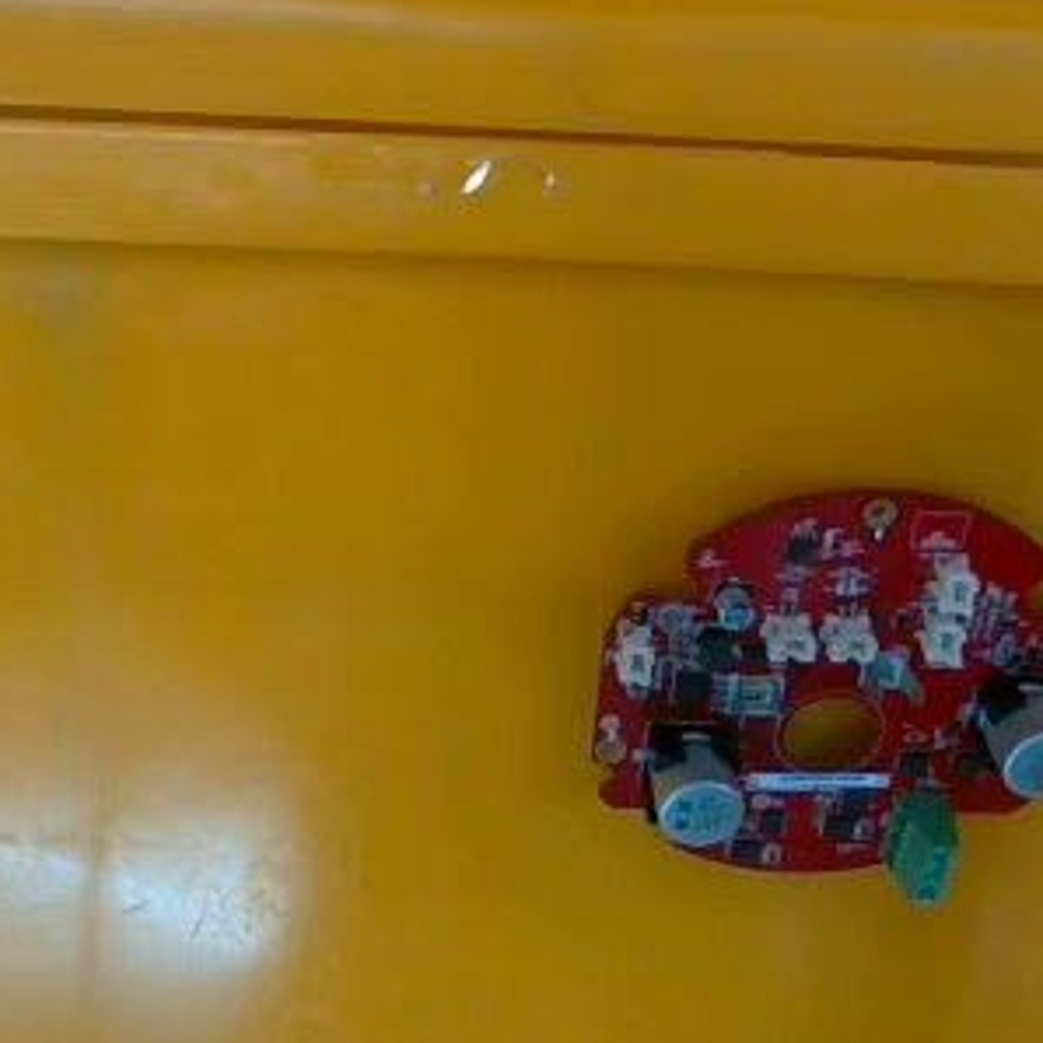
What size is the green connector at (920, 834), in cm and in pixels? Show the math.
Actual size: about 2.1 cm
Endpoints: (920, 789), (920, 901)
Size in the image = 901 - 789 = 112 px
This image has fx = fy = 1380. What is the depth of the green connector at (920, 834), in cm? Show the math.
Distance from the camera = focal length * actual size / size in the image = 1380 * 2.1 / 112 = 25.9 cm
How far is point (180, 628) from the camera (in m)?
0.266
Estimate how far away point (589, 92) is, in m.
0.171
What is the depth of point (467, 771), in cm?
27.7
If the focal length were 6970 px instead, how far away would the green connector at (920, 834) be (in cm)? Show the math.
Distance from the camera = focal length * actual size / size in the image = 6970 * 2.1 / 112 = 130.7 cm
